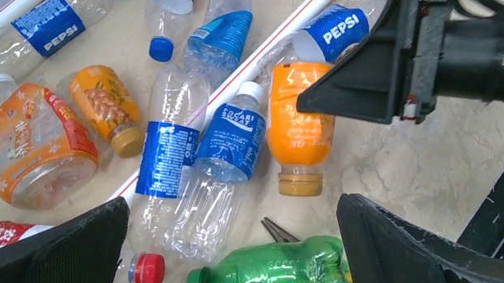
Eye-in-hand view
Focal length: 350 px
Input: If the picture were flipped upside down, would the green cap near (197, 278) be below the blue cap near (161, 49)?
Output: No.
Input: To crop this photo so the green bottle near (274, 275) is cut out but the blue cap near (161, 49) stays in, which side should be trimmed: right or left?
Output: Right.
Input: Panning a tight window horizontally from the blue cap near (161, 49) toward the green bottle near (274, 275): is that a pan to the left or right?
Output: Right.
